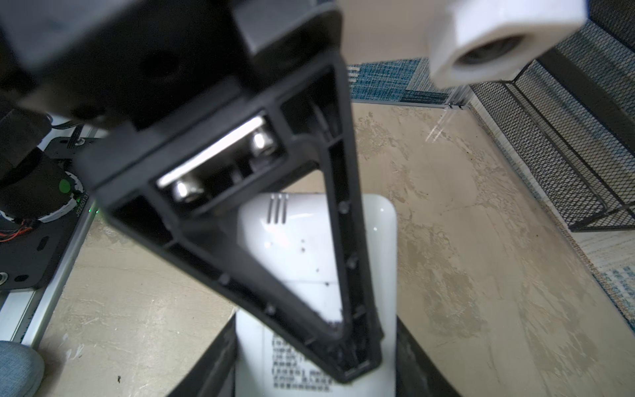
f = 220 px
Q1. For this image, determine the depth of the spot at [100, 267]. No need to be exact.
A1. 10 inches.

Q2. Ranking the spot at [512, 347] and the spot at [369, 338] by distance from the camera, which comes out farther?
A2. The spot at [512, 347].

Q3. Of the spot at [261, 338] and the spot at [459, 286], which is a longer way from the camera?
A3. The spot at [459, 286].

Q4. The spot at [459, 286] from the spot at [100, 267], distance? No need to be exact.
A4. 17 inches.

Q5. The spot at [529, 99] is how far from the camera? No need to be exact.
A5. 18 inches.

